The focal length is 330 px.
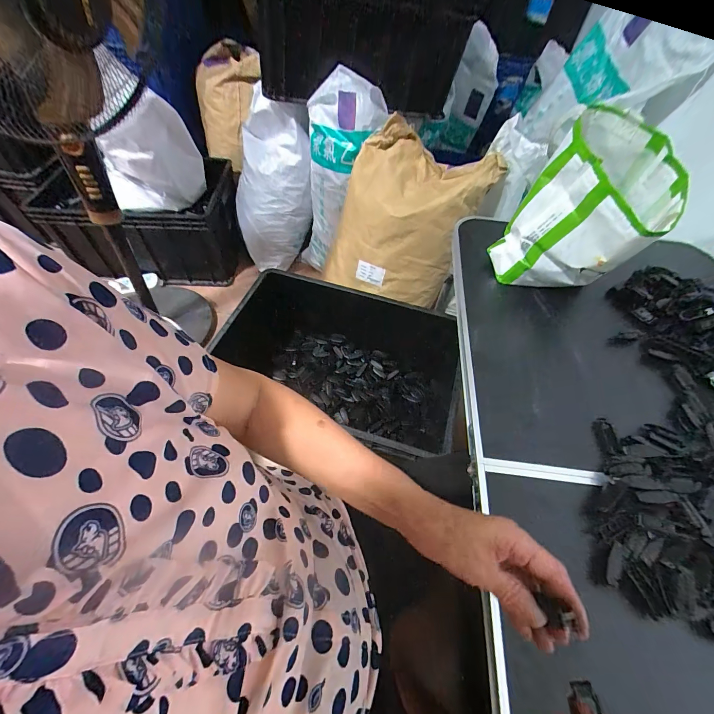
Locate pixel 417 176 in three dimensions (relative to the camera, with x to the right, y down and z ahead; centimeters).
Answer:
(17.4, -51.6, 94.6)

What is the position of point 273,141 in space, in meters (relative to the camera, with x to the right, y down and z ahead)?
(-0.281, -0.731, 1.122)

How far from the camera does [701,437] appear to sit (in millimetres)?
473

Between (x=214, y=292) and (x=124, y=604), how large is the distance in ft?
4.441

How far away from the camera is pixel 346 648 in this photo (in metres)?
0.279

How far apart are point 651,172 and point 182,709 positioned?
31.18 inches

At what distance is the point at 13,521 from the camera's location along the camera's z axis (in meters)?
0.134

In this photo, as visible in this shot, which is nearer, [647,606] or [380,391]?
[647,606]

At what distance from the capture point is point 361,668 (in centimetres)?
30.4

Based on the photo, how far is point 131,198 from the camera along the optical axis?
1117mm

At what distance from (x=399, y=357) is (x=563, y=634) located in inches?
34.10

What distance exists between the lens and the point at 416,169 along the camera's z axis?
38.91 inches

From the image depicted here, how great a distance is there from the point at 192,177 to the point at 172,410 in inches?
46.06

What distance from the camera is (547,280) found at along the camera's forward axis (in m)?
0.627

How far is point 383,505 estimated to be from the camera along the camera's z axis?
307 mm

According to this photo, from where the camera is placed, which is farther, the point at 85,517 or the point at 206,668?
the point at 206,668

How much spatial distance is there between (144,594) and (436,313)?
0.893 meters

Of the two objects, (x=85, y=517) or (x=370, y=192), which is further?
(x=370, y=192)

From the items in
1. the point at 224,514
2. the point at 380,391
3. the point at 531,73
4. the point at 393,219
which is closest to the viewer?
the point at 224,514

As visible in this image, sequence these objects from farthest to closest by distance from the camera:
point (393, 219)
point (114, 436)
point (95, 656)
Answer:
point (393, 219) → point (114, 436) → point (95, 656)

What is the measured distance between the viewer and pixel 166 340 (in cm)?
25.5

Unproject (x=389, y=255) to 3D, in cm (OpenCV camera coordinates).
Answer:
(9.9, -30.7, 100.6)

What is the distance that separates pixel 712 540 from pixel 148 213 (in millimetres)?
1518
